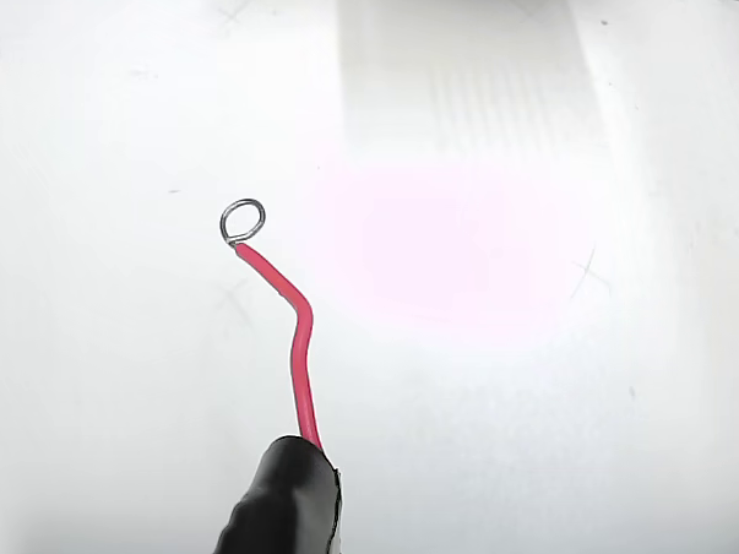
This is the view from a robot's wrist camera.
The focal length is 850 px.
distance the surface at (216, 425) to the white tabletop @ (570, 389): 105 mm.
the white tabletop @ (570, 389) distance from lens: 245 mm.
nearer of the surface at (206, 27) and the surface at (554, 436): The surface at (554, 436).
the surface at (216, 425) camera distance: 239 mm.
